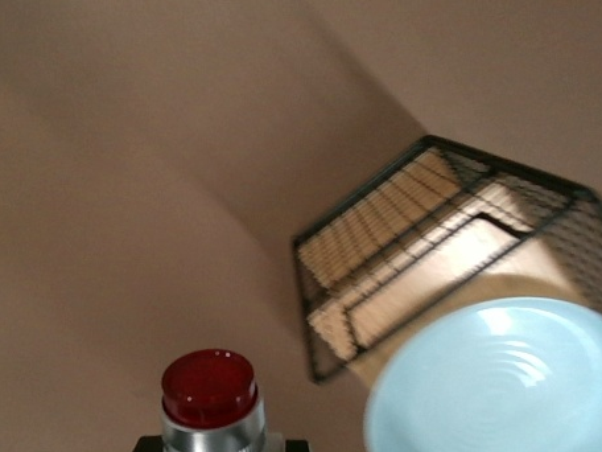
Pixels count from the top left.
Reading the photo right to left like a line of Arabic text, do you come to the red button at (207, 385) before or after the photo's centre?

after

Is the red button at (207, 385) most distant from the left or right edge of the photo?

right

